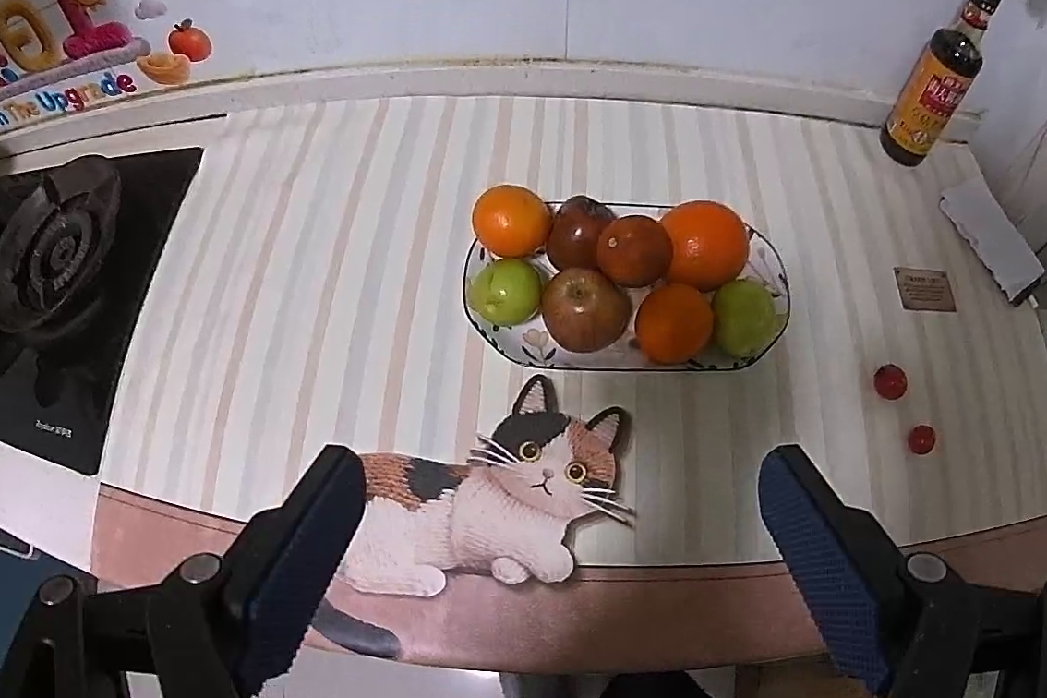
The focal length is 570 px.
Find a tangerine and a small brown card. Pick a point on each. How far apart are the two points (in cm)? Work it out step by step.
Tangerine: at (711, 239), depth ~ 43.1 cm
Small brown card: at (921, 289), depth ~ 50.2 cm
Offset in the image plane ~ 26.0 cm
Depth offset = 50.2 - 43.1 = 7.1 cm
Total distance = sqrt(offset in the image plane**2 + depth offset**2) = sqrt(26.0**2 + 7.1**2) = 27.0 cm
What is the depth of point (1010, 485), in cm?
40.0
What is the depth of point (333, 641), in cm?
35.2
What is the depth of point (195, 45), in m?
0.528
